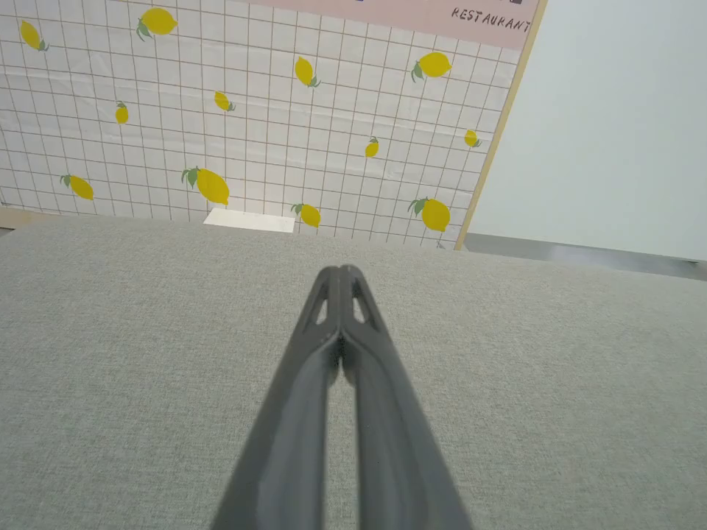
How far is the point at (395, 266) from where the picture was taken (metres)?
approx. 0.408 m
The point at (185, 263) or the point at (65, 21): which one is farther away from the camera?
the point at (65, 21)
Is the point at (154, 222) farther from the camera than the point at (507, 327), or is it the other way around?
the point at (154, 222)
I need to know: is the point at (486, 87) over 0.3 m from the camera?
yep
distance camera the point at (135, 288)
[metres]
approx. 0.301 m
